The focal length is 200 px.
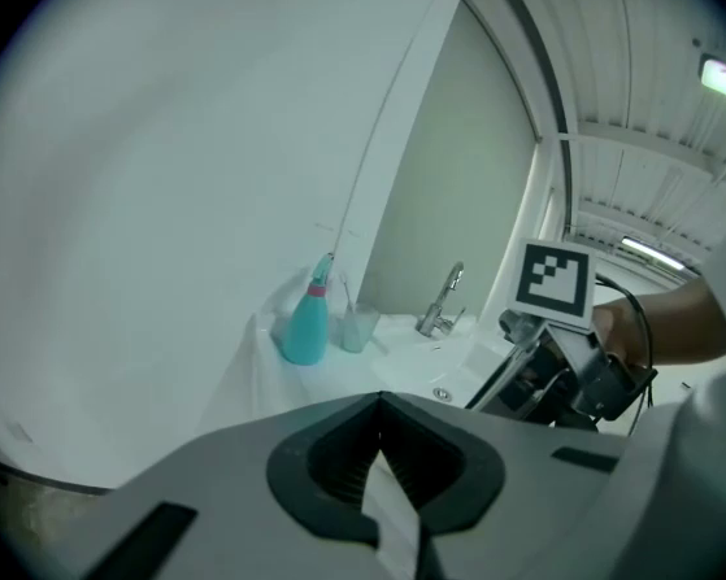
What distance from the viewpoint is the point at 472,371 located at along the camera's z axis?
27.06 inches

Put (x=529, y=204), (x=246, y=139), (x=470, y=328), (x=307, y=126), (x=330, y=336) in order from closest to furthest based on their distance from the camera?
(x=246, y=139)
(x=307, y=126)
(x=330, y=336)
(x=470, y=328)
(x=529, y=204)

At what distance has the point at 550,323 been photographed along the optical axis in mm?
101

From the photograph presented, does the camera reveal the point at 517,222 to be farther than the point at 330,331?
Yes

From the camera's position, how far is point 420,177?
0.653 meters

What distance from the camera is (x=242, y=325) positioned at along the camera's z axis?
1.144 feet

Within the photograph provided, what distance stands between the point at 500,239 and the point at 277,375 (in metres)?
1.600

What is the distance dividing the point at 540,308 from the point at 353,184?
1.235 ft

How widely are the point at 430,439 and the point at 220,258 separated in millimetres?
367

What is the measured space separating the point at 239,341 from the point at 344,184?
0.373m

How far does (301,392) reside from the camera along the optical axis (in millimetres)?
277

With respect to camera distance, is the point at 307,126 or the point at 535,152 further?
the point at 535,152

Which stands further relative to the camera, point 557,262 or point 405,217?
point 405,217

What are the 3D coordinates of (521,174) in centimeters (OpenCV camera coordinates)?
(120.1, -92.3, 112.6)

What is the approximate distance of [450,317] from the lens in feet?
2.645

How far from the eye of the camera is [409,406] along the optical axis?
0.086m

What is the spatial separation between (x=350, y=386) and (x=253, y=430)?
0.289 m

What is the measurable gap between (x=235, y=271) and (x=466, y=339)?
77.4 centimetres

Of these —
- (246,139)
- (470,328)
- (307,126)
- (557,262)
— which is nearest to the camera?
(557,262)

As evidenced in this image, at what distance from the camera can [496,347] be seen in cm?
71.1

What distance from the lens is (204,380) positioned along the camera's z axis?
33.3 centimetres

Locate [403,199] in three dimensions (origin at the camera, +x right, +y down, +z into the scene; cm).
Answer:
(13.8, -32.5, 65.5)

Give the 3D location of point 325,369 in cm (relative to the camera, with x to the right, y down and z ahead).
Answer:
(-7.1, 14.6, 34.5)
